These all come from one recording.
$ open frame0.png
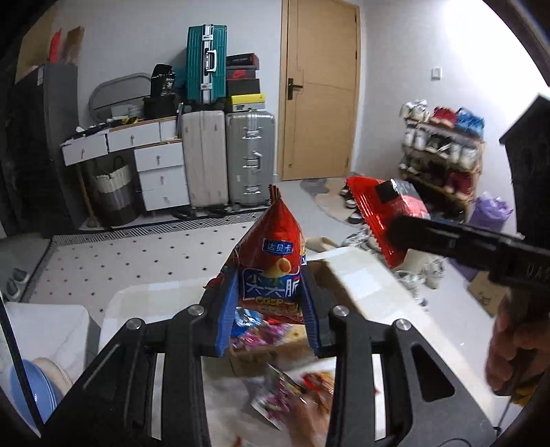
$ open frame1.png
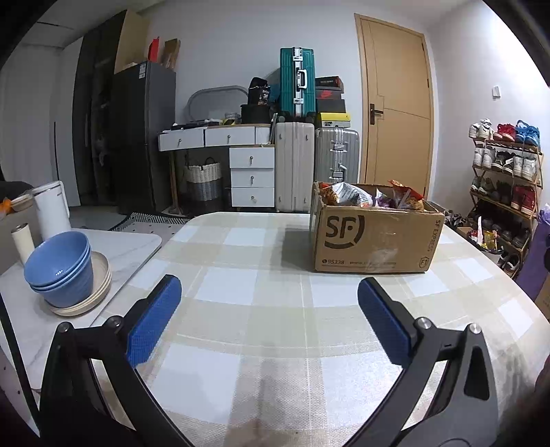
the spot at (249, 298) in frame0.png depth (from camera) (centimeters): 10.9
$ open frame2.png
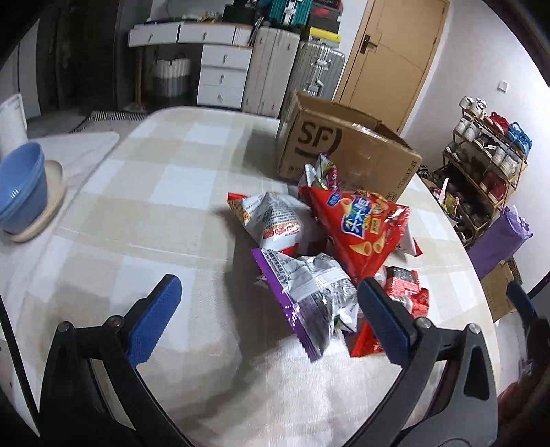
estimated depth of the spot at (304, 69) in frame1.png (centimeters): 164.8
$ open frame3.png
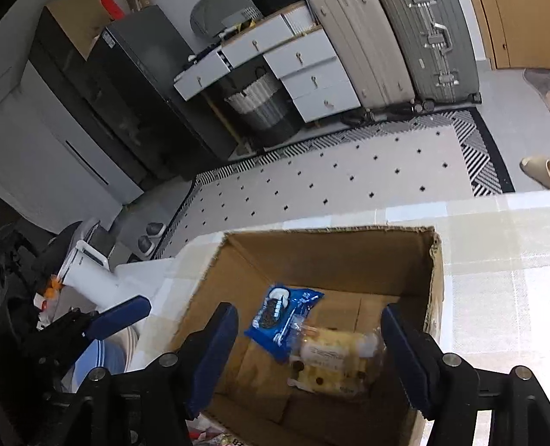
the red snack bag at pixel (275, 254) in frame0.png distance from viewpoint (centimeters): 10.2
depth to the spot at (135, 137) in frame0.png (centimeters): 137.7
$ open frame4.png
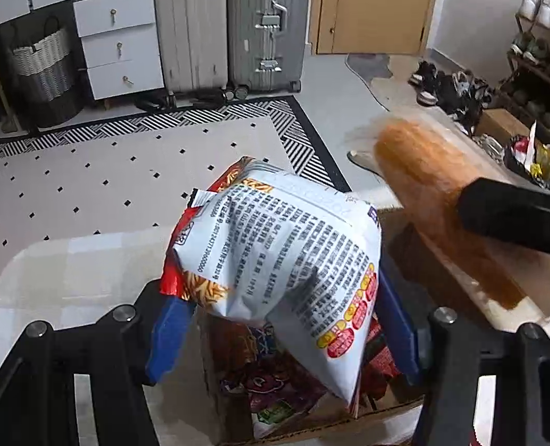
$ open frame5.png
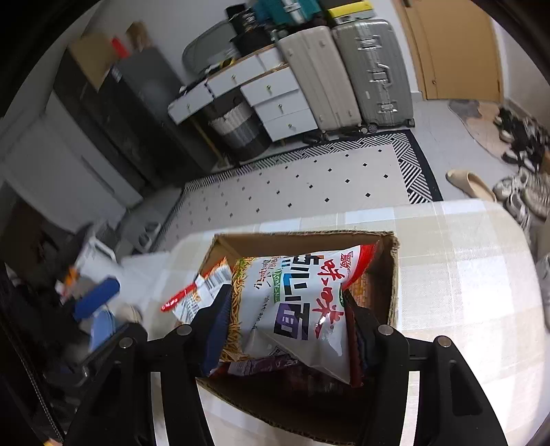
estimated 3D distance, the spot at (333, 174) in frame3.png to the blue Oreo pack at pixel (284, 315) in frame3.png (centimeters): 109.0
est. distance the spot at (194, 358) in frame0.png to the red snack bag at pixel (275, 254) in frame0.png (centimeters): 6.2
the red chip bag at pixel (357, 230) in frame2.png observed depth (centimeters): 18.2
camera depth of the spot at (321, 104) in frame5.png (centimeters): 118.4
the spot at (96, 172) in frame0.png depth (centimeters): 150.1
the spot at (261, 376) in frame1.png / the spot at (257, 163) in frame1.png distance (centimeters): 188.5
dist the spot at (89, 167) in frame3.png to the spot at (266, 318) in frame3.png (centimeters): 361.2
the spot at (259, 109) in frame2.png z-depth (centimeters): 178.2
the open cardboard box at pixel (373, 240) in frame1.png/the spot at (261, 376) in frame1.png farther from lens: open cardboard box at pixel (373, 240) in frame1.png
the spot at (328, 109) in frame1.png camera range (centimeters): 184.1
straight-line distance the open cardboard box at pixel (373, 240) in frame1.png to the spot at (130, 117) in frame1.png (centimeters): 258.6
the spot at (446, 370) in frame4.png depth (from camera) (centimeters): 6.6
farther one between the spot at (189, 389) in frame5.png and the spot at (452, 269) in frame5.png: spot at (452, 269) in frame5.png
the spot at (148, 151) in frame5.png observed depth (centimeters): 176.3
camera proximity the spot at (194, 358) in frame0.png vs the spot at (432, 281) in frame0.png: spot at (194, 358) in frame0.png
